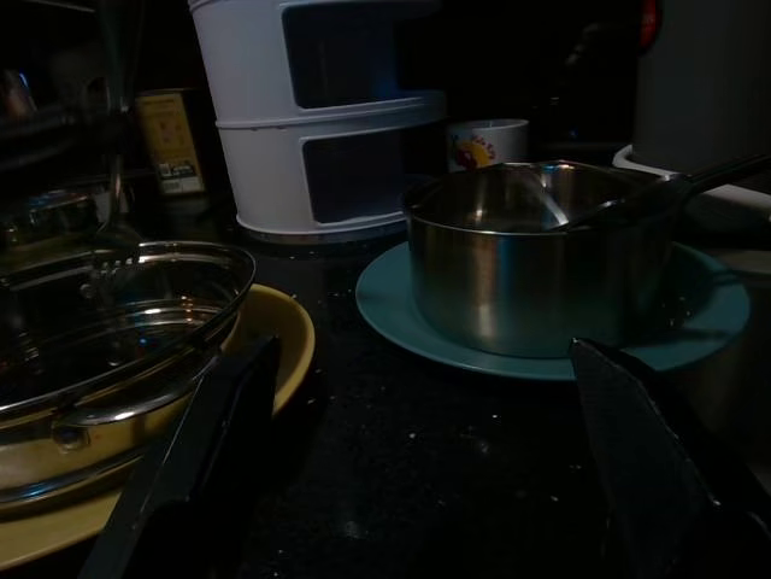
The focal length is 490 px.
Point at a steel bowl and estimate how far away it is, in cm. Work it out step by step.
Pixel: (504, 286)
Edges: (412, 268), (667, 251)
Apparent size = sqrt((667 - 412)^2 + (268 - 251)^2) = 256 px
Physical size: about 12.9 cm
Depth = focal length * physical size / apparent size = 490 * 12.9 / 256 = 24.7 cm
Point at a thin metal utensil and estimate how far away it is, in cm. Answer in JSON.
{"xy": [670, 192], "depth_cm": 22.7}
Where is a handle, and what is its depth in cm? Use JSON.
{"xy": [84, 416], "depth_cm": 16.1}
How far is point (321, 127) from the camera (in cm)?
40.6
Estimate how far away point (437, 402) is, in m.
0.230
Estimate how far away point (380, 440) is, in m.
0.209
